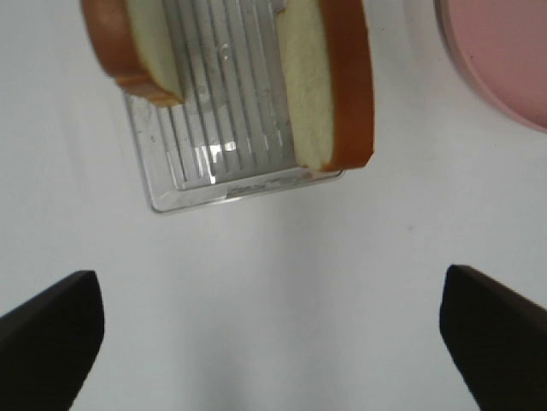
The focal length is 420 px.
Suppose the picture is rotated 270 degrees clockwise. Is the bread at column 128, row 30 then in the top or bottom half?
bottom
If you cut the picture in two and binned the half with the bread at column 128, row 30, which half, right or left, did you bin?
left
